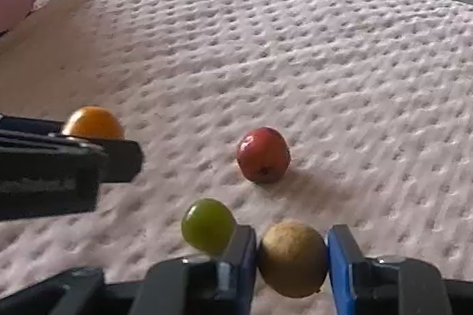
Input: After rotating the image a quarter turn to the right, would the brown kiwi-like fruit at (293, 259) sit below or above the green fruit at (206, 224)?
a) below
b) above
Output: a)
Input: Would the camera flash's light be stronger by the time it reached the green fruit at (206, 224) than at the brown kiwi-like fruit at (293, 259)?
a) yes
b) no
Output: b)
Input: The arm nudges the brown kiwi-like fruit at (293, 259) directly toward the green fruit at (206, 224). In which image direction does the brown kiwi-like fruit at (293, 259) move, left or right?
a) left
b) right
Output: a)
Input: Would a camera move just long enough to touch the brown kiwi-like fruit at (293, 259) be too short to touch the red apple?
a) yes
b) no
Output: a)
